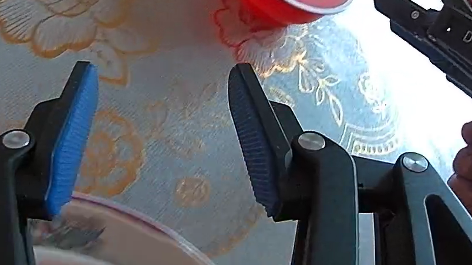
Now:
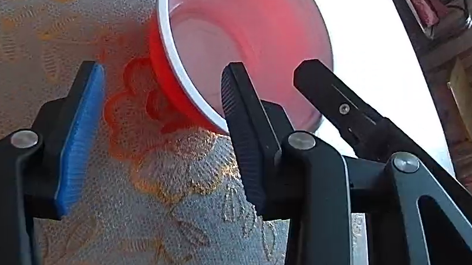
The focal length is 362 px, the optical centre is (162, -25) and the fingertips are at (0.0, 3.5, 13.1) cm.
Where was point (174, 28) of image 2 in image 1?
out of view
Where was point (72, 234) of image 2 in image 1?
[202, 93]
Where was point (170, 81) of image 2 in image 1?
out of view
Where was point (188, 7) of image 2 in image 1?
out of view
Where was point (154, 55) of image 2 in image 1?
out of view
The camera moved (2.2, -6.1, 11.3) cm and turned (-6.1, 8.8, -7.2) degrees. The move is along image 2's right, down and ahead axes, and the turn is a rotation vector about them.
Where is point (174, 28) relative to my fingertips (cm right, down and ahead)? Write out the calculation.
Match in image 1: out of view, so can't triangulate
Depth by eye ≈ 20.8 cm
Right of the camera = (x - centre x) * depth / focal length = (174 - 162) * 20.8 / 362 = 0.7 cm
Down from the camera = (y - centre y) * depth / focal length = (28 - (-25)) * 20.8 / 362 = 3.0 cm
From the fingertips = (right, down, depth) - fingertips = (0.7, 3.0, 20.8) - (0.0, 3.5, 13.1) = (0.7, -0.5, 7.7) cm
Between the fingers? no
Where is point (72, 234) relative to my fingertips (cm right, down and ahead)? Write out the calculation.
Match in image 1: (202, 93)
Lens distortion: too large to triangulate
Depth by eye ≈ 12.6 cm
Right of the camera ≈ -4.0 cm
Down from the camera ≈ 11.4 cm
From the fingertips = (right, down, depth) - fingertips = (-4.0, 11.4, 12.6) - (0.0, 3.5, 13.1) = (-4.0, 7.9, -0.5) cm
Between the fingers? no
